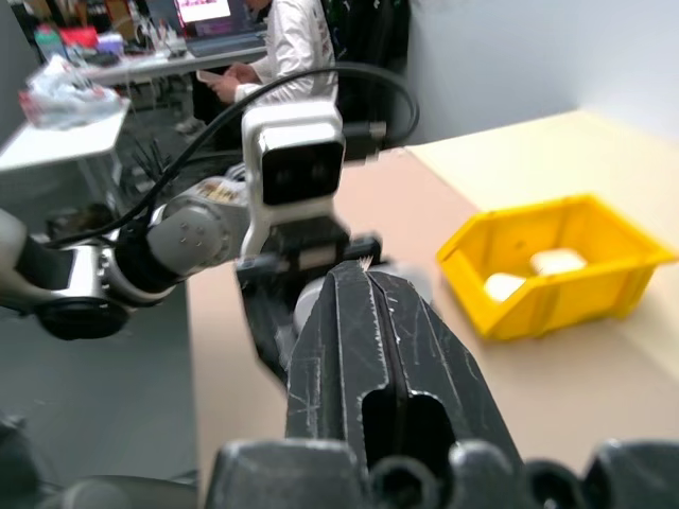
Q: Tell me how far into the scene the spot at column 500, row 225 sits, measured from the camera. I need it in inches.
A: 16
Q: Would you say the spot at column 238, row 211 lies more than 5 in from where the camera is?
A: yes
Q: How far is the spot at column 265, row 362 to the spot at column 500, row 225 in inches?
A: 12
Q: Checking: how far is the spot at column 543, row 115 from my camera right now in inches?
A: 34
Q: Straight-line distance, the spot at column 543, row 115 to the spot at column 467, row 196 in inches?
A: 17
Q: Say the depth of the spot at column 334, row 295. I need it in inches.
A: 3
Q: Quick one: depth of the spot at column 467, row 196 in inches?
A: 23
